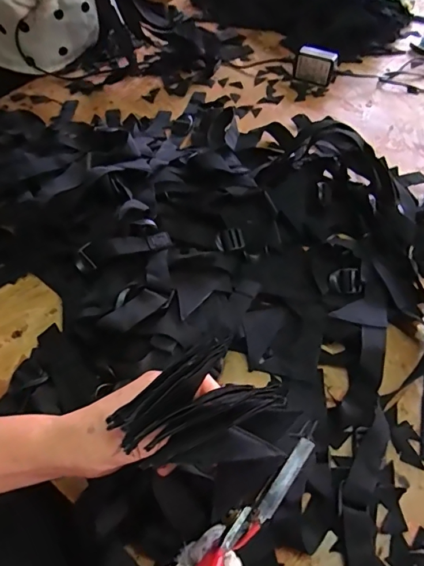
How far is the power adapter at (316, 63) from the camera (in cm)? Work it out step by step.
Edge pixels: (296, 58), (335, 69)
Real size ≈ 7.1 cm
Apparent size = sqrt((335 - 296)^2 + (69 - 58)^2) = 41 px
Focal length ≈ 440 px
Distance = focal length * real size / apparent size = 440 * 7.1 / 41 = 76.2 cm
